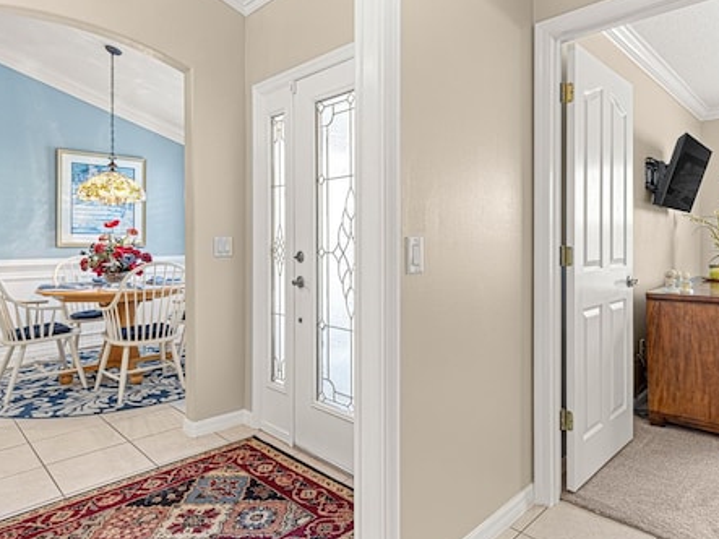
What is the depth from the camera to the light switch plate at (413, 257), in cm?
166.0
